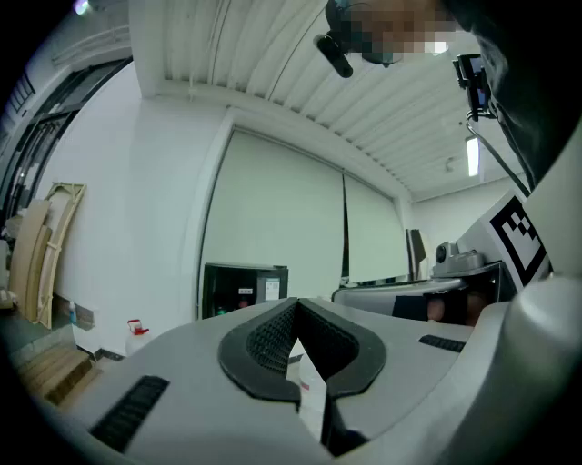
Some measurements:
> I want to know how far the point at (396, 256) is from the camera. Round it.
Approximately 2.9 m.
> depth of the point at (259, 143)
Round it.
Approximately 1.6 m.
> Which sits in front relative to the camera, the point at (388, 215) or the point at (376, 142)?
The point at (376, 142).
> For the log: distance between the point at (396, 256) and the point at (259, 143)? Round it.
Approximately 3.8 m.
